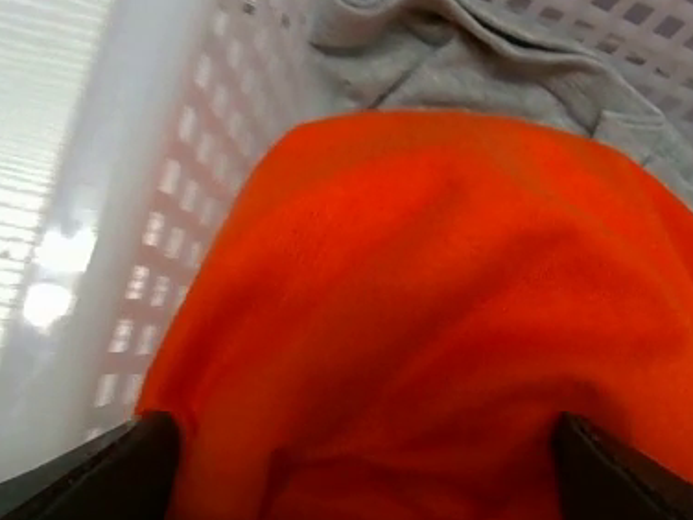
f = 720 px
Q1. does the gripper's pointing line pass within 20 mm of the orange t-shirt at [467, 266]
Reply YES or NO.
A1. NO

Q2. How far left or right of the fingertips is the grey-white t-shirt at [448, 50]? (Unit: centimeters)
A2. 2.2 cm to the right

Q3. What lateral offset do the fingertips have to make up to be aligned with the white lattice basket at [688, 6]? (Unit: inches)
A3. 3.4 in to the right

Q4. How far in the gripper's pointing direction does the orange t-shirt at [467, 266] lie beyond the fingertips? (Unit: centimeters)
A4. 1.6 cm

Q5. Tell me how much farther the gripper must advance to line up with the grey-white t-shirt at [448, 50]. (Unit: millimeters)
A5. 120 mm

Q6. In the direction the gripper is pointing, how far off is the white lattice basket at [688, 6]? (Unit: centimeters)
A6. 11.6 cm

